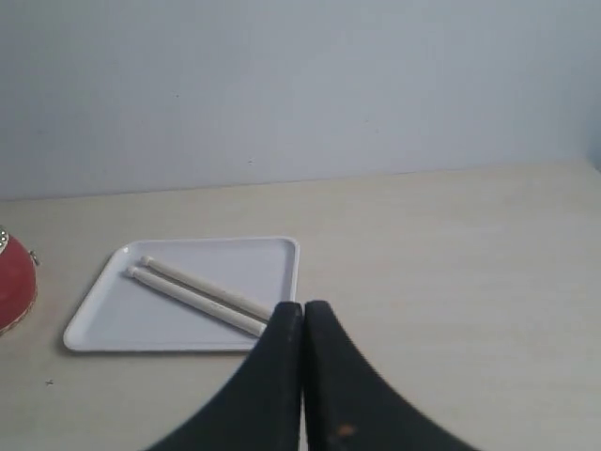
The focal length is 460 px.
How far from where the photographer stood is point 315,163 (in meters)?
0.744

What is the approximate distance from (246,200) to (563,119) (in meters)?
0.491

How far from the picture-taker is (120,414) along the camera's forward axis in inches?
17.50

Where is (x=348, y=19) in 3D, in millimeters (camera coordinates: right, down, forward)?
(65, -248, 607)

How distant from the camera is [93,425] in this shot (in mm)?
438

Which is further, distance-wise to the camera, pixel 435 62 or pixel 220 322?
pixel 435 62

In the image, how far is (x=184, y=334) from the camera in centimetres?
51.7

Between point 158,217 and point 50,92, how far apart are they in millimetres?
235

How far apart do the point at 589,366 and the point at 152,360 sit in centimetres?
43.1

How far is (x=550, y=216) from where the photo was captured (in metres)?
0.627

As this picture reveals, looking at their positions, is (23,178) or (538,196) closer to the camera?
(538,196)

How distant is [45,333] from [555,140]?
747mm

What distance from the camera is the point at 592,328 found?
473 mm

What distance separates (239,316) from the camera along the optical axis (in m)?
0.526

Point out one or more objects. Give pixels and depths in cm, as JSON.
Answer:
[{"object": "drumsticks", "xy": [197, 291], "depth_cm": 57.5}, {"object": "tray", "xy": [102, 328], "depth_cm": 53.7}]

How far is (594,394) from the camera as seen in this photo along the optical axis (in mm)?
416

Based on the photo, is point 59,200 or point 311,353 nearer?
point 311,353

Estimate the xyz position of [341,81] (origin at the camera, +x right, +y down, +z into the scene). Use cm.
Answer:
(6.0, -18.3, 65.9)
